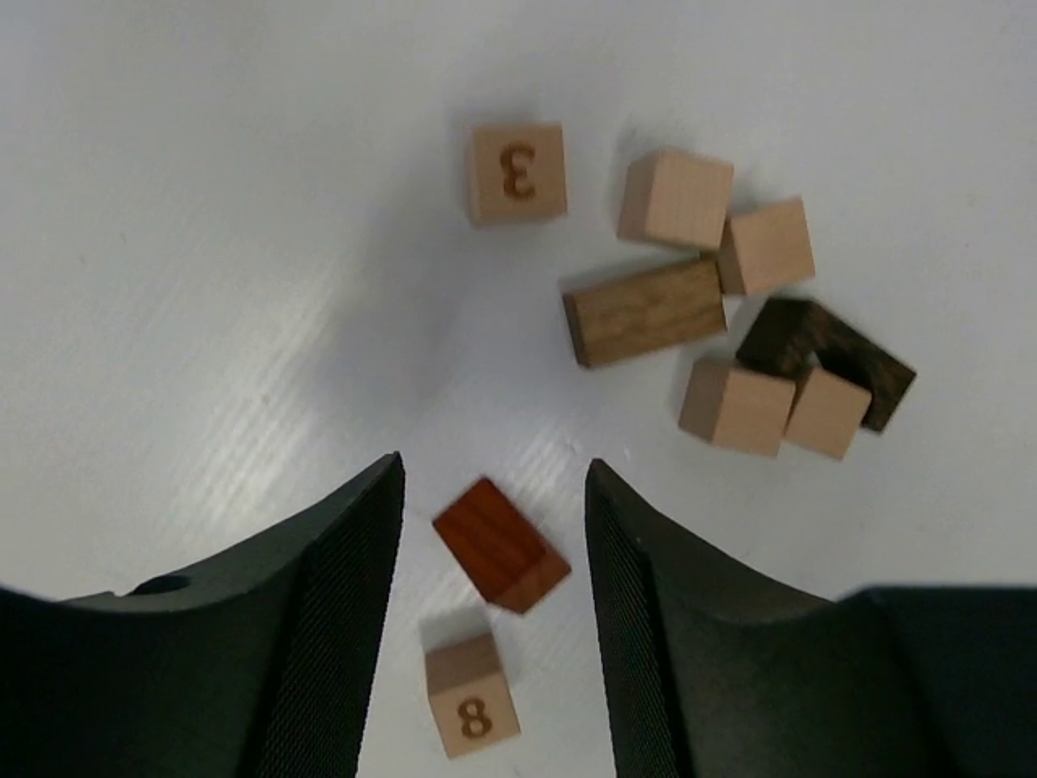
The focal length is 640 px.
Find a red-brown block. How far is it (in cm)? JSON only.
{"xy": [499, 543], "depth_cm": 24.1}
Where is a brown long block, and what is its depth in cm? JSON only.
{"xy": [645, 312], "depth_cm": 24.2}
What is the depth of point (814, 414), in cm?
24.6
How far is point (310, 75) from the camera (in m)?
0.219
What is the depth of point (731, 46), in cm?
24.5
